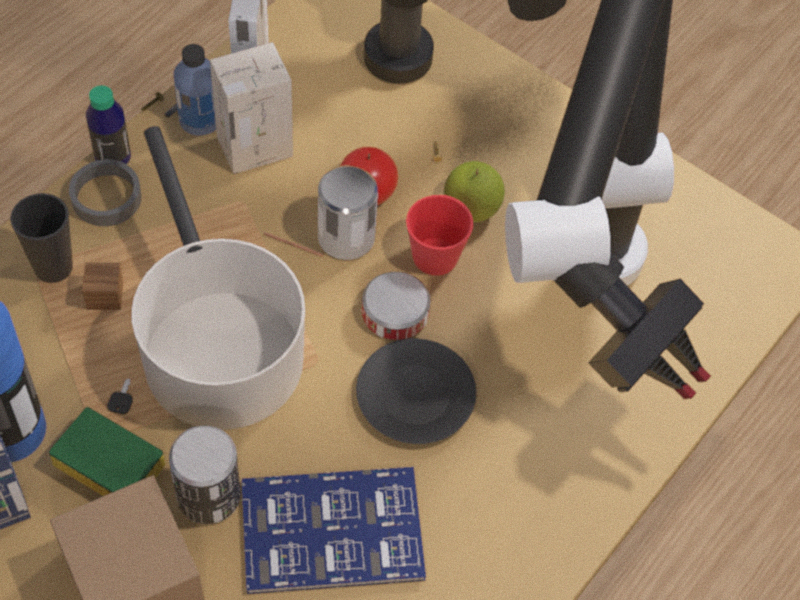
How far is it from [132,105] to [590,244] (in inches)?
75.09

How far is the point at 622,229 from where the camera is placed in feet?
5.833

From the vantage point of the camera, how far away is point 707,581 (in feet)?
8.661

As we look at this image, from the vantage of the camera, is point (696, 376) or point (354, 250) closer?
point (696, 376)

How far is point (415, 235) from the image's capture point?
1.855 metres

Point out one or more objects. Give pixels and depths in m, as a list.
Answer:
- book (332, 530): 1.648 m
- sponge (105, 454): 1.659 m

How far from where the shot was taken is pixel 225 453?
5.200ft

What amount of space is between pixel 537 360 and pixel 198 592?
0.513 m

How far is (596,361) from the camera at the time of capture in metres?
1.515

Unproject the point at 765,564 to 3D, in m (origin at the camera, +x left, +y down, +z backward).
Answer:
(-0.674, 0.488, -2.663)

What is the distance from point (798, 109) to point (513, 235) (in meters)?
1.955

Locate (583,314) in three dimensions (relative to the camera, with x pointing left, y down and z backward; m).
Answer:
(-0.233, 0.018, -1.835)

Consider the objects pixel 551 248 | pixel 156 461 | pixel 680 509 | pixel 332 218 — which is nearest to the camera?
pixel 551 248

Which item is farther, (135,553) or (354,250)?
(354,250)

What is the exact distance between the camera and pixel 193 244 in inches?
67.88

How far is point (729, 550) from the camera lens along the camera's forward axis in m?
2.675

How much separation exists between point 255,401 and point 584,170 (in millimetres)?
478

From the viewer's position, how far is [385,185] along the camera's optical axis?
6.111 feet
